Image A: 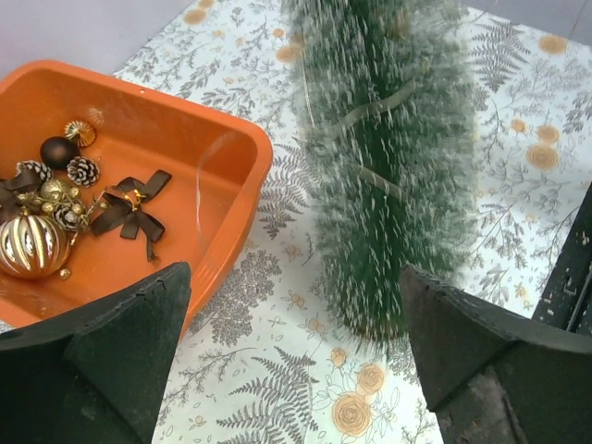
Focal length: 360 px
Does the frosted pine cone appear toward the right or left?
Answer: left
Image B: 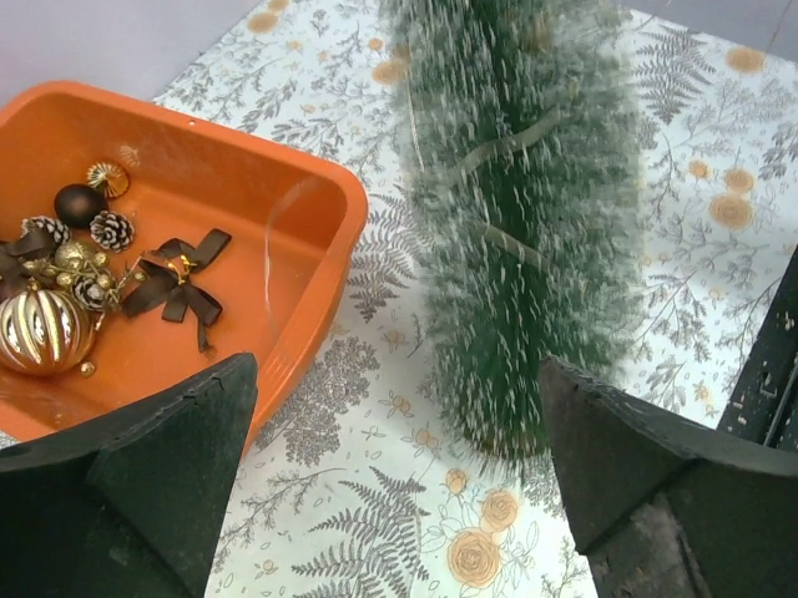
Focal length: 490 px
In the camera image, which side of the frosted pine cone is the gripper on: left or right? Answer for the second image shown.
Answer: right
